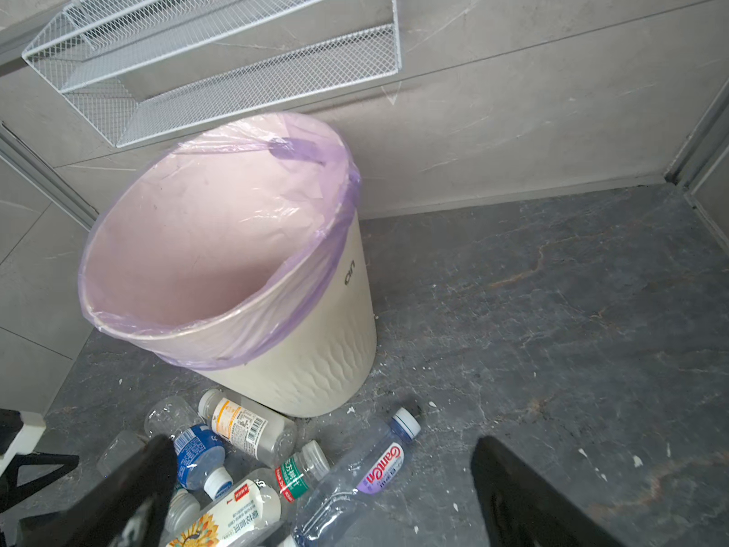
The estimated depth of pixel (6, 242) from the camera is 527 mm.
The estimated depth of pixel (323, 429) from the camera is 429 mm.
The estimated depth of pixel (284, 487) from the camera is 352 mm.
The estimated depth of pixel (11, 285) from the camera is 532 mm.
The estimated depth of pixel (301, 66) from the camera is 402 mm.
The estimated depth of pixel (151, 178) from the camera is 325 mm.
